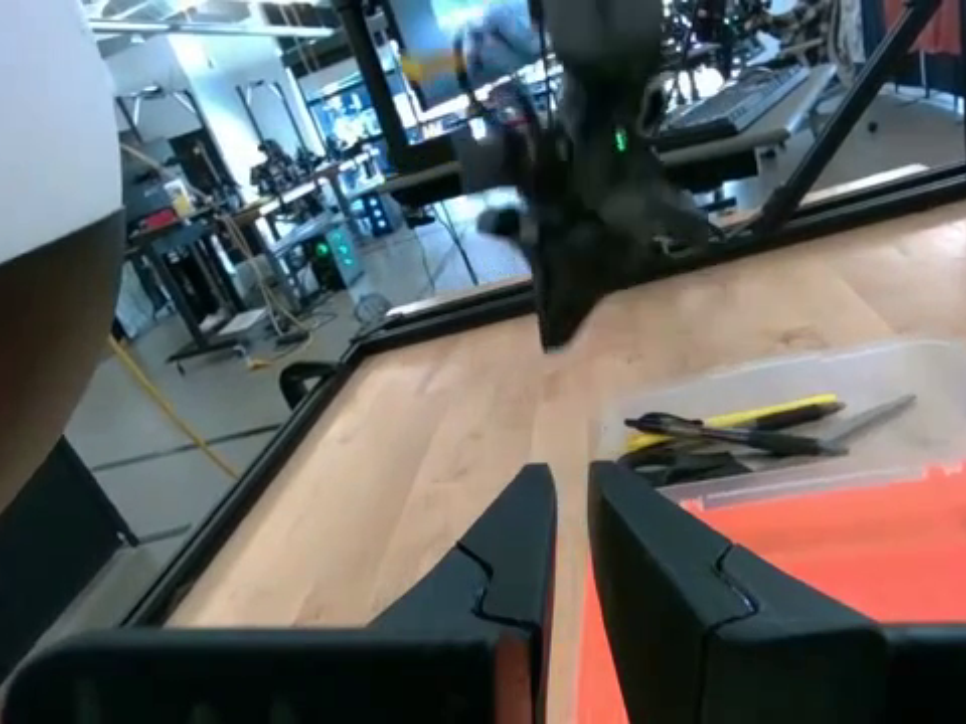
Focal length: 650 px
Distance from the claw tips to the yellow pencil located at 787,407 is estimated at 0.36m.
